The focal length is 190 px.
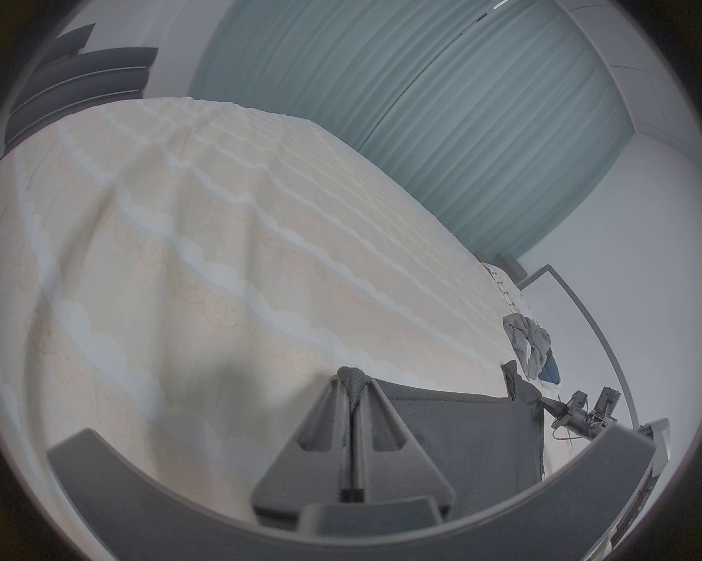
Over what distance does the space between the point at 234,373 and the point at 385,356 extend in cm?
11.2

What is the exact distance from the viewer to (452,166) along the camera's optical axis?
1.096 metres

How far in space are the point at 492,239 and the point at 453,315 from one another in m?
1.625

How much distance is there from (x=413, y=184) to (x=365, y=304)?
1344 mm

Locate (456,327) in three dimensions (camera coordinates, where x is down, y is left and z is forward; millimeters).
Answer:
(73, -165, 267)

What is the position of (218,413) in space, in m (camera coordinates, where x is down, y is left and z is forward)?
(0.059, 0.059, 0.063)

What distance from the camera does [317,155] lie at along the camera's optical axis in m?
0.385

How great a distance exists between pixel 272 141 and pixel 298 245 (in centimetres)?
28.2

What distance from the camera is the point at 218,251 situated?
11.0 centimetres

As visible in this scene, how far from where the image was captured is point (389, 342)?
0.161 meters

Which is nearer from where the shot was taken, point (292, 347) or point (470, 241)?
point (292, 347)

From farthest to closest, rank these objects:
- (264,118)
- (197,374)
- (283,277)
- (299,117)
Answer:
(299,117)
(264,118)
(283,277)
(197,374)

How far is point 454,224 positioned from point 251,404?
1.663 metres

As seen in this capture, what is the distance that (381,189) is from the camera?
1.781 ft

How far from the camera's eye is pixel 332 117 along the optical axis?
3.292ft

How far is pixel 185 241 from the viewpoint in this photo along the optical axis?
98mm

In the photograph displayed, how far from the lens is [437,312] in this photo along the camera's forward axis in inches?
10.09

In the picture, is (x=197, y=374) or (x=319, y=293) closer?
(x=197, y=374)

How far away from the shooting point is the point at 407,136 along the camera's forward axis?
1019 millimetres

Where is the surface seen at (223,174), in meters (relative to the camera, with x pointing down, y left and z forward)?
(-0.112, 0.132, 0.160)

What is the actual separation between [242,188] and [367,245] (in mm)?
158

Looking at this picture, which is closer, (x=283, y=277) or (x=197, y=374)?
(x=197, y=374)

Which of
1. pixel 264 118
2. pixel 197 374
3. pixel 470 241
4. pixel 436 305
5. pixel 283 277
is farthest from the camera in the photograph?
pixel 470 241
